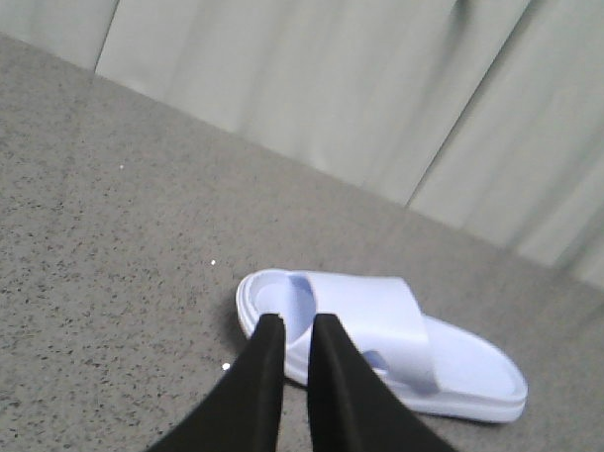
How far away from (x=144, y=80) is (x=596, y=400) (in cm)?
59.3

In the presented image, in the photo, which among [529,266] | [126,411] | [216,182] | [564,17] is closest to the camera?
[126,411]

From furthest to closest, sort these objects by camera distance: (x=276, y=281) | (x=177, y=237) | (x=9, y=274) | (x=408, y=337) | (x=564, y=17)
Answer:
(x=564, y=17)
(x=177, y=237)
(x=276, y=281)
(x=408, y=337)
(x=9, y=274)

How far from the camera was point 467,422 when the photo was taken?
0.364 m

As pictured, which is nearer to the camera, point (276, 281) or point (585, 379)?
point (276, 281)

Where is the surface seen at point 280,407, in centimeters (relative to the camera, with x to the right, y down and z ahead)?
(-0.4, 3.1, 8.4)

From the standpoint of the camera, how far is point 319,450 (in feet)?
0.311

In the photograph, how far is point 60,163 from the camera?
15.53 inches

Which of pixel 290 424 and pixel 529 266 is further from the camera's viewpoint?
pixel 529 266

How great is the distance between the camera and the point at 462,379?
35.9 cm

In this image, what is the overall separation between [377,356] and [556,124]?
48.5 cm

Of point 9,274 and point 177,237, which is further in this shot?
point 177,237

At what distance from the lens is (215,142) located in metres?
0.565

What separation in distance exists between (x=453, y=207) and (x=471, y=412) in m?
0.390

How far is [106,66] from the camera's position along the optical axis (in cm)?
56.9

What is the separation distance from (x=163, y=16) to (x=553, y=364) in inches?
21.94

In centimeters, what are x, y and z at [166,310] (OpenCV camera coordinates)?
(-8.8, 5.4, 31.9)

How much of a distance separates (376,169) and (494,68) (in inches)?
7.40

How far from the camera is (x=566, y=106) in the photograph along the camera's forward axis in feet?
2.062

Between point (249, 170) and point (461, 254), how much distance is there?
29.8 cm

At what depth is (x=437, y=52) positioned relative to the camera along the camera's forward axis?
0.582m

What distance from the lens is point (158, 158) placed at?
18.68 inches

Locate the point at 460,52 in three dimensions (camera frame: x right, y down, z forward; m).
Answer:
(0.190, -0.207, 0.582)
